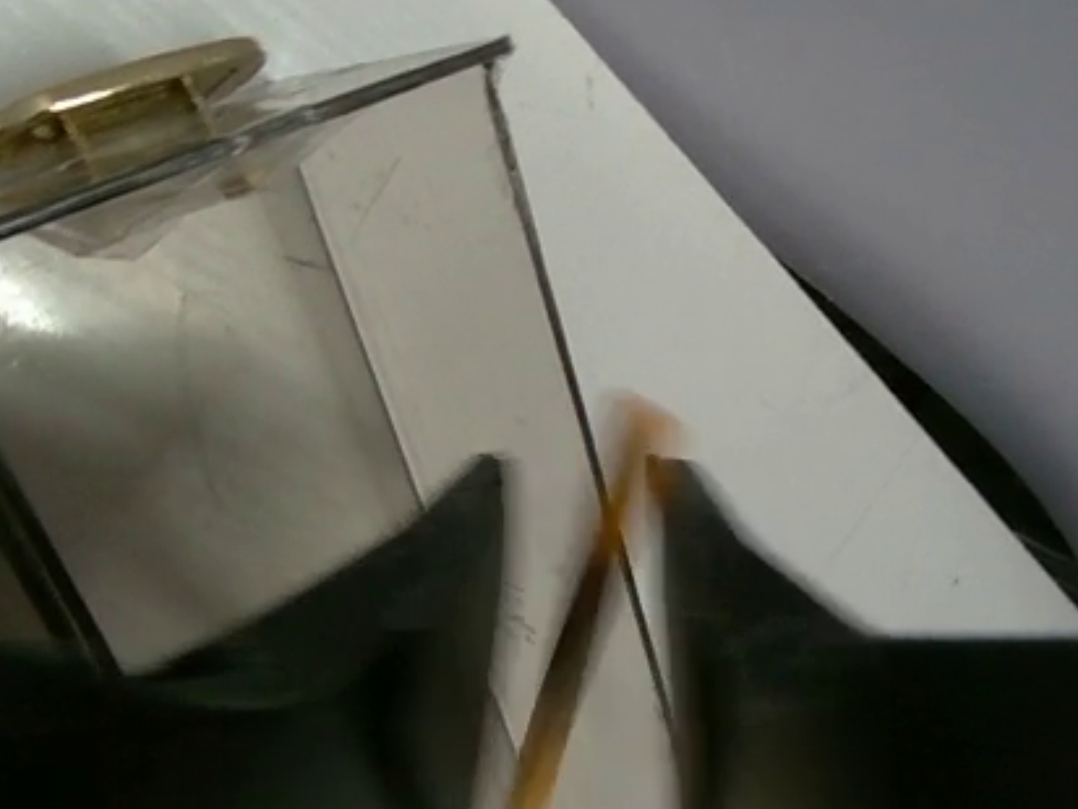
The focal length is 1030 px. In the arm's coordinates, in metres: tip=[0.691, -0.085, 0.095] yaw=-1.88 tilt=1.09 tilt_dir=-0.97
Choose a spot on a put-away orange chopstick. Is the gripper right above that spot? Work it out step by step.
Put-away orange chopstick: pixel (643, 424)
Spot straight below the gripper: (311, 423)
Gap right in the image ≈ 0.096 m
Gap up in the image ≈ -0.012 m
Image right, in the arm's axes = (cos(yaw), sin(yaw)) = (cos(-1.88), sin(-1.88)) = (-0.304, -0.953)
Image up, in the arm's axes = (-sin(yaw), cos(yaw)) = (0.953, -0.304)
Move = gap right · image right + gap up · image up = 0.096 · (-0.304, -0.953) + (-0.012) · (0.953, -0.304) = (-0.041, -0.088) m
Target = tip + move = (0.691, -0.085) + (-0.041, -0.088) = (0.650, -0.173) m
Distance to move = √((-0.041)² + (-0.088)²) = 0.097 m
Lined up (within 0.02 m)? 0.097 ≥ 0.02, so no
